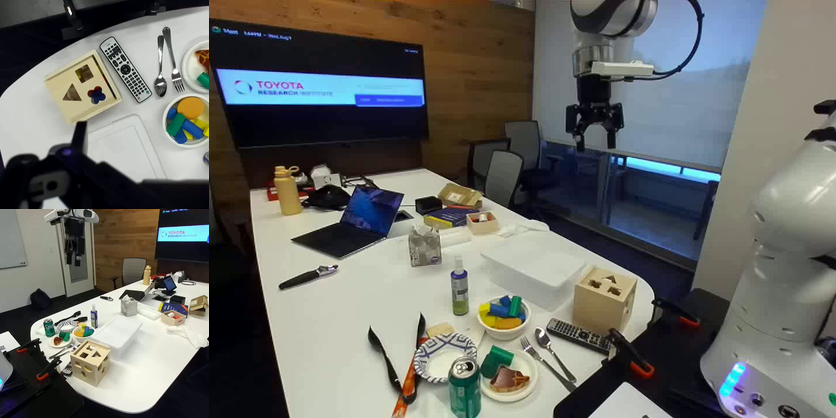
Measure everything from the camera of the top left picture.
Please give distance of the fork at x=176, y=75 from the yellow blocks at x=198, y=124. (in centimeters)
about 16.2 centimeters

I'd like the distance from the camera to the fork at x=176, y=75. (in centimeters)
about 67.3 centimeters

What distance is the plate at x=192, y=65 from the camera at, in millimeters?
about 670 millimeters

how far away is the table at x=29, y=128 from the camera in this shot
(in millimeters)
about 724 millimeters

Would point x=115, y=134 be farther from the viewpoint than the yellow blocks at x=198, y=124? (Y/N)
N

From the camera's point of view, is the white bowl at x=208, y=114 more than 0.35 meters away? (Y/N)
Y

